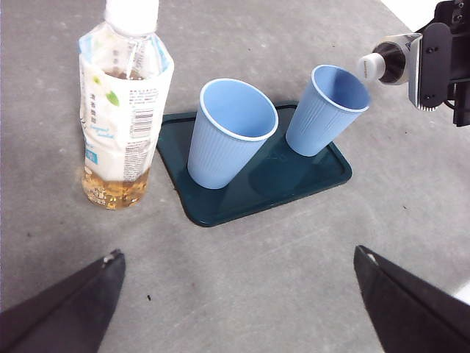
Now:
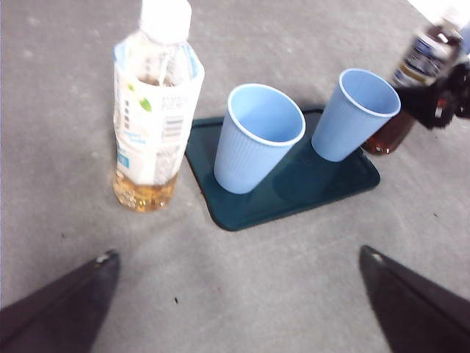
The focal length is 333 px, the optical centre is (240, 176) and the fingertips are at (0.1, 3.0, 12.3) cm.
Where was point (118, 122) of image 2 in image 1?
[85, 116]
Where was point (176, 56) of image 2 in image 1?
[145, 48]
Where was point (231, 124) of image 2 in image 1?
[204, 119]
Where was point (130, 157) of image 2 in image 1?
[98, 153]
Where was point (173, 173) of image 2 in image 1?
[144, 168]
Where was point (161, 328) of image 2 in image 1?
[134, 326]
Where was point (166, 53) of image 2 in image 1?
[132, 45]
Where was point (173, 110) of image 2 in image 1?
[142, 104]
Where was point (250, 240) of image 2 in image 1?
[224, 236]
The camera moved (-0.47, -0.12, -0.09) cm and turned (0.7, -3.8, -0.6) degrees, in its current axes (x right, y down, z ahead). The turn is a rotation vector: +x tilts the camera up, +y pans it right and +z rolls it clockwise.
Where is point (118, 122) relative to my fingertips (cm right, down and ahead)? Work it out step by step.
Match in image 1: (85, 116)
Lens distortion: small
Corrected for the turn = (85, 116) rotated by (-0.7, 3.8, 0.6) degrees = (112, 120)
Shift in x = 112 - 118 = -6 px, too small to triangulate
Depth by eye ≈ 26.4 cm
Right of the camera = (x - centre x) × depth / focal length = (118 - 240) × 26.4 / 333 = -9.7 cm
Down from the camera = (y - centre y) × depth / focal length = (122 - 176) × 26.4 / 333 = -4.3 cm
From the fingertips = (right, down, depth) - fingertips = (-9.7, -4.3, 26.4) - (0.1, 3.0, 12.3) = (-9.8, -7.3, 14.1) cm
If I closed now, would that point be between the fingertips? no
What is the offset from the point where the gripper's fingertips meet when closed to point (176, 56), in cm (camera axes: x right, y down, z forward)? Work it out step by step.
Match in image 1: (145, 48)
Lens distortion: small
Corrected for the turn = (145, 48) rotated by (-0.7, 3.8, 0.6) degrees = (170, 54)
Shift in x = 170 - 176 = -6 px, too small to triangulate
Depth by eye ≈ 22.8 cm
Right of the camera = (x - centre x) × depth / focal length = (176 - 240) × 22.8 / 333 = -4.4 cm
Down from the camera = (y - centre y) × depth / focal length = (56 - 176) × 22.8 / 333 = -8.2 cm
From the fingertips = (right, down, depth) - fingertips = (-4.4, -8.2, 22.8) - (0.1, 3.0, 12.3) = (-4.5, -11.2, 10.5) cm
If I closed now, would that point be between the fingertips? no
